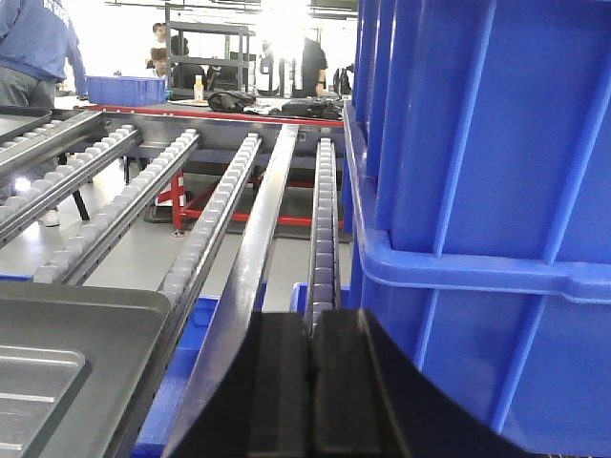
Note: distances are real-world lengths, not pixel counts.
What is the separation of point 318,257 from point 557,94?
0.404 m

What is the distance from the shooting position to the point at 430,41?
23.4 centimetres

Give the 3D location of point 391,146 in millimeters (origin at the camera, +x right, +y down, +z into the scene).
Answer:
(51, -39, 278)

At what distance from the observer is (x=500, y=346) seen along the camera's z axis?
30.1 cm

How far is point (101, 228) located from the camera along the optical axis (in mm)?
663

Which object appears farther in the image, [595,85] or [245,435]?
[595,85]

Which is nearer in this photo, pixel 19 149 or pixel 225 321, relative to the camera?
pixel 225 321

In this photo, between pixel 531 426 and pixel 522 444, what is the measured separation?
49mm

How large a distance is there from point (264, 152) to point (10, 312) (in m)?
0.823

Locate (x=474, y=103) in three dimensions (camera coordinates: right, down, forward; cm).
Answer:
(8.7, -5.6, 24.2)

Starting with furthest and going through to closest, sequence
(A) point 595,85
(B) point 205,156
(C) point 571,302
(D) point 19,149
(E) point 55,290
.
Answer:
1. (B) point 205,156
2. (D) point 19,149
3. (E) point 55,290
4. (C) point 571,302
5. (A) point 595,85

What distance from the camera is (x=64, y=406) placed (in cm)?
33.5

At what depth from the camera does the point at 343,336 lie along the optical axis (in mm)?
99

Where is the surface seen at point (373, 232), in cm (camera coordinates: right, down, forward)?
(4.4, 1.2, 29.9)

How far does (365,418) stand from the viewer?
7.7 cm

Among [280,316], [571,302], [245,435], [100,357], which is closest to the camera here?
[245,435]

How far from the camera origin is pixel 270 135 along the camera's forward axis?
1229 mm

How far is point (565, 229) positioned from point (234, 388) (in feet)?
0.798

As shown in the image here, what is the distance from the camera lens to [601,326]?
0.290 meters

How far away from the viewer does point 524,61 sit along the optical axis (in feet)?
0.761

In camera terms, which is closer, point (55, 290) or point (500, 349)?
point (500, 349)

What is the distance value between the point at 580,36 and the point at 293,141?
0.879 meters

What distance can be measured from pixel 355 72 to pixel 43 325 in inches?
19.15
